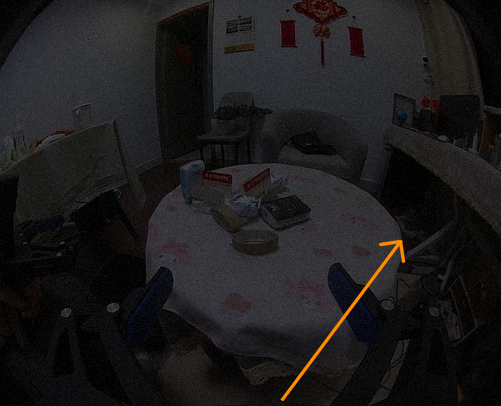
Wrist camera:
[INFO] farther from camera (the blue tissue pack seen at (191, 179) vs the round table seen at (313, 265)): The blue tissue pack.
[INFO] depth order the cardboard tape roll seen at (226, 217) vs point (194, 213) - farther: Point (194, 213).
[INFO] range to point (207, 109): 2862 millimeters.
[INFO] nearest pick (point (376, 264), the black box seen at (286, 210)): Point (376, 264).
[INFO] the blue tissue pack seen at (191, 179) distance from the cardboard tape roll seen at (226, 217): 122 millimeters.
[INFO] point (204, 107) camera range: 2784 millimeters.
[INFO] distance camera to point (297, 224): 315 millimeters.
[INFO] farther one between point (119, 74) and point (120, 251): Point (119, 74).
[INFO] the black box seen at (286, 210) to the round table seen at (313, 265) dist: 103 millimeters.
